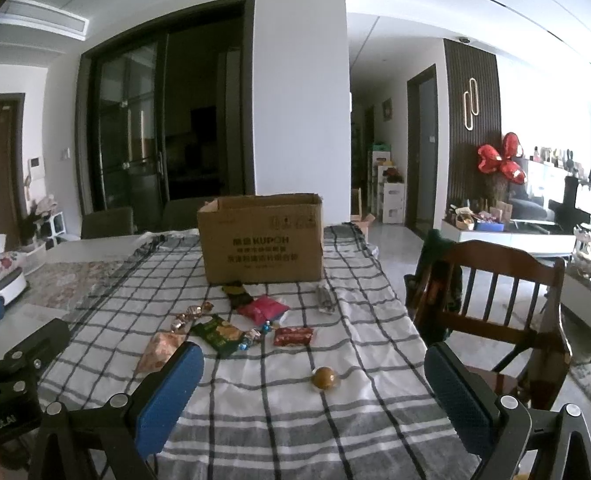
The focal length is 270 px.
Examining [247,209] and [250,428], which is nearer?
[250,428]

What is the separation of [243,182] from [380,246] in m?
1.700

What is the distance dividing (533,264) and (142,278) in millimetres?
893

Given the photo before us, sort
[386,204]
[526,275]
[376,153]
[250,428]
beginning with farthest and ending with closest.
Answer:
[376,153], [386,204], [526,275], [250,428]

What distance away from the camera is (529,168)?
2.041m

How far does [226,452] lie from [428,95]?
140.26 inches

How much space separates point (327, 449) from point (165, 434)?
0.604 feet

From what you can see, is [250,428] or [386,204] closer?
[250,428]

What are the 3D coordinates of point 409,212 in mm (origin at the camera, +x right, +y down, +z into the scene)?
(1559, -396, 3493)

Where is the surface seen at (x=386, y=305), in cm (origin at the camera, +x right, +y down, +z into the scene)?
(14.4, 10.4, 40.6)

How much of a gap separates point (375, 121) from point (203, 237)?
4650 millimetres

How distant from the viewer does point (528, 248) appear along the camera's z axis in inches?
79.13

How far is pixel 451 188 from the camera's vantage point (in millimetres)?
2294

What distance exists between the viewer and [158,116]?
1.623 meters

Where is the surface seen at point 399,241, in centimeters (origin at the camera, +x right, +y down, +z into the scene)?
(119.0, 0.8, 296.0)

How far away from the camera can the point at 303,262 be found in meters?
0.497

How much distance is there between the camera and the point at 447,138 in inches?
86.23

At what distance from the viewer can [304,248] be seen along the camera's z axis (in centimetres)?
48.8

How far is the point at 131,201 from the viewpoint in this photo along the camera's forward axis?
6.025 feet

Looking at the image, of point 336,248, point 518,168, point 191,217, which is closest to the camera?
point 336,248

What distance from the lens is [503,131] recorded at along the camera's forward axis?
79.92 inches

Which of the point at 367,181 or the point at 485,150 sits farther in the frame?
the point at 367,181

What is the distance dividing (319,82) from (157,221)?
1.491 m
